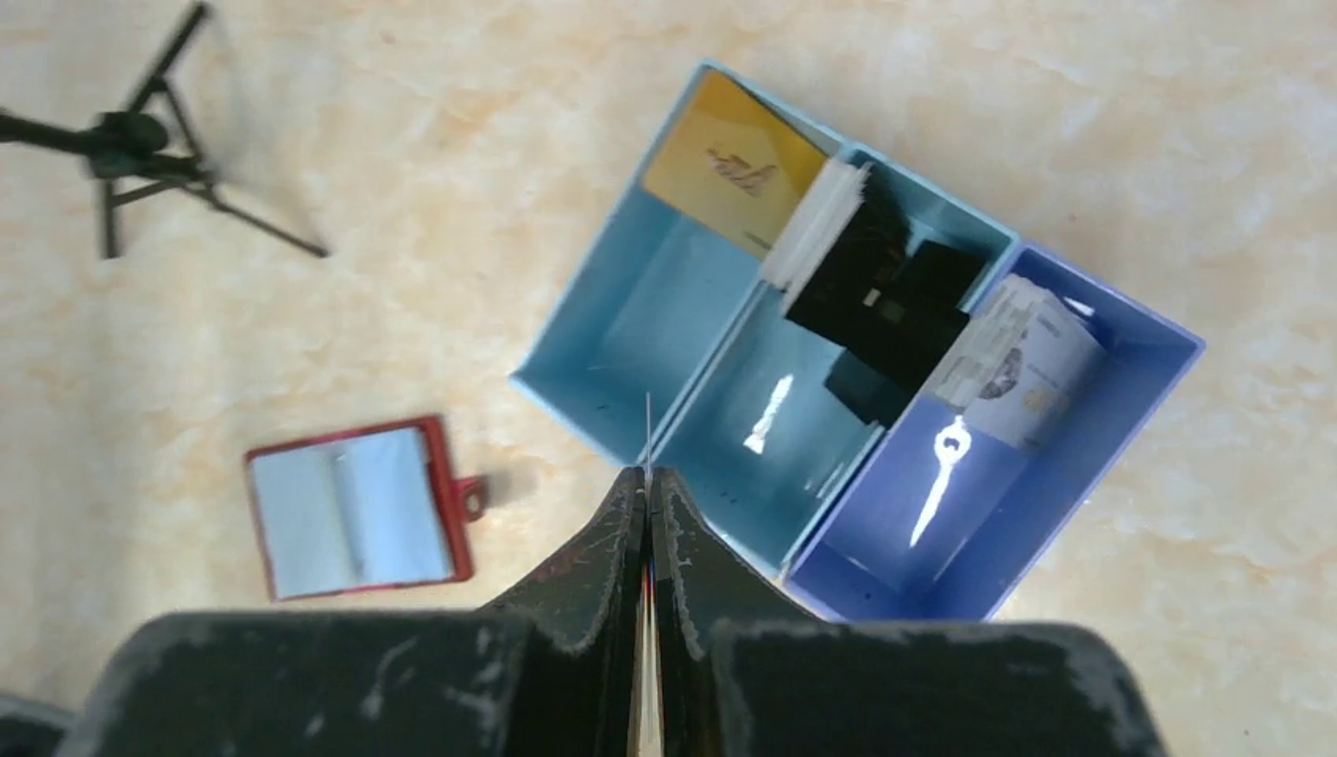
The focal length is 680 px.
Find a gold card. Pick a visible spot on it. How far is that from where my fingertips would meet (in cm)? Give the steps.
Where the fingertips would meet: pixel (650, 477), depth ≈ 14.9 cm
Gold card: pixel (735, 166), depth ≈ 29.5 cm
Ahead = object depth - fingertip depth = 29.5 - 14.9 = 14.6 cm
Right of the fingertips ≈ 3.3 cm
Down from the fingertips ≈ -11.4 cm
Total distance = sqrt(ahead^2 + right^2 + down^2) = sqrt(14.6^2 + 3.3^2 + (-11.4)^2) = 18.8 cm
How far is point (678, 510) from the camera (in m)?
0.112
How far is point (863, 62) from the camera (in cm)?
33.4
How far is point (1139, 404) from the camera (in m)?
0.258
